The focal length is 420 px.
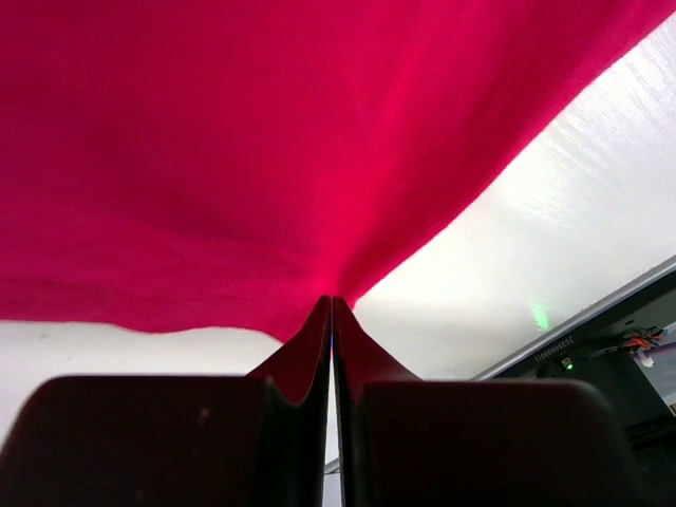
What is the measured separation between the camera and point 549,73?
0.109 metres

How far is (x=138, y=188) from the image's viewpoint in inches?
4.69

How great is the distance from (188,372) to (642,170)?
23.1 cm

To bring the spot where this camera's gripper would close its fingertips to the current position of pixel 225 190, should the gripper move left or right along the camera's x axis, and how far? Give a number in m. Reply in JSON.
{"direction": "left", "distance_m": 0.031}

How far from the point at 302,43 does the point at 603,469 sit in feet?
0.324

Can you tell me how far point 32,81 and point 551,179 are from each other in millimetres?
168

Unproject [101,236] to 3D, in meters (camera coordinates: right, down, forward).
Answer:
(-0.074, -0.006, 0.129)

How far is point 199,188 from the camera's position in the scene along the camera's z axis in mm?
123

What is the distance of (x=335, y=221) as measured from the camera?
144 millimetres

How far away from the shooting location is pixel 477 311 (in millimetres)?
241

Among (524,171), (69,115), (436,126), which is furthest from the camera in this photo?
(524,171)

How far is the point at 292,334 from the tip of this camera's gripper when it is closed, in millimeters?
51

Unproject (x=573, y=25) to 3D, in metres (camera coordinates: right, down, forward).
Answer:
(0.058, -0.057, 0.101)

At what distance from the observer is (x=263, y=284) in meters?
0.163

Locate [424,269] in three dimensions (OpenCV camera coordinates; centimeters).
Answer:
(3.9, 0.6, 19.2)

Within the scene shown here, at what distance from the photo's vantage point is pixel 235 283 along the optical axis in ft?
0.522

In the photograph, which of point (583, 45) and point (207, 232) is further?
point (207, 232)

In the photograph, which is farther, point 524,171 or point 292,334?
point 292,334

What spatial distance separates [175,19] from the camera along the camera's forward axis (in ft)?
0.290

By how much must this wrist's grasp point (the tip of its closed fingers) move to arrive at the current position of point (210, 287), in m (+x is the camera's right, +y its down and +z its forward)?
(-0.046, -0.006, 0.009)

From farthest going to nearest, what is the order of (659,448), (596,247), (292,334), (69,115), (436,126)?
1. (659,448)
2. (596,247)
3. (292,334)
4. (436,126)
5. (69,115)

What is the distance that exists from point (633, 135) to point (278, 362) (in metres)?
0.155

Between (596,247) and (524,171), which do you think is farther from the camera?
(596,247)

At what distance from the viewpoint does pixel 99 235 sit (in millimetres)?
128

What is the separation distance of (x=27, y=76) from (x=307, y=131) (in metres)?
0.065

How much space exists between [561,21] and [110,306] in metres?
0.167

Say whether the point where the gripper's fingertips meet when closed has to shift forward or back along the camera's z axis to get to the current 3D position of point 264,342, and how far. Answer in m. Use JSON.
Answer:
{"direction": "forward", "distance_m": 0.059}
